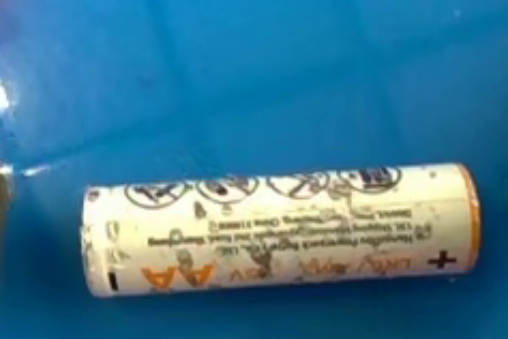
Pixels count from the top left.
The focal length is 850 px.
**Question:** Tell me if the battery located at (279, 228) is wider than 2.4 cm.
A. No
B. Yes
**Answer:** A. No

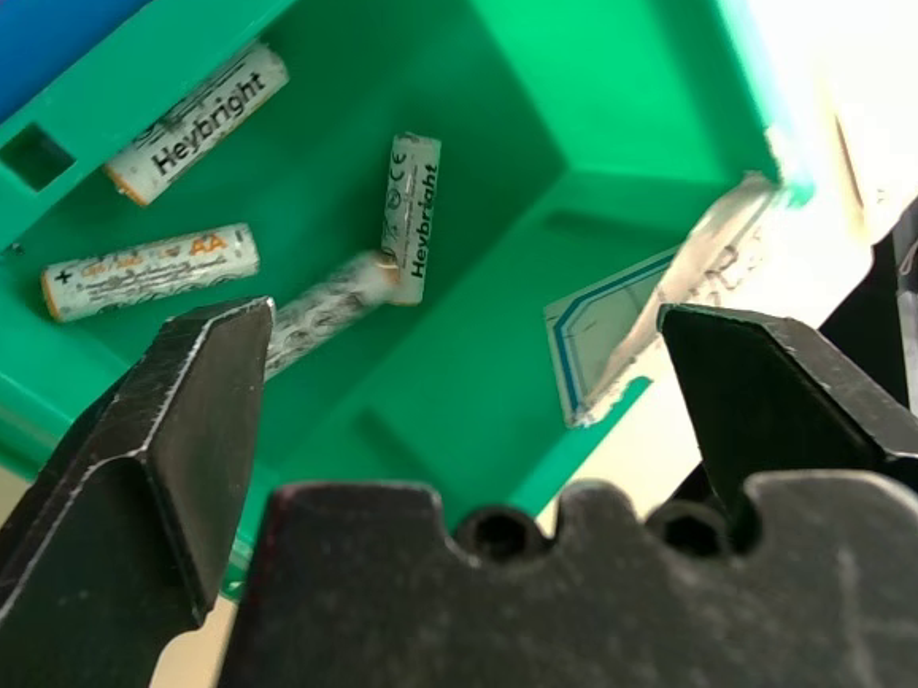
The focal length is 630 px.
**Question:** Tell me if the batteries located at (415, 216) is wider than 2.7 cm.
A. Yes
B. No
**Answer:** B. No

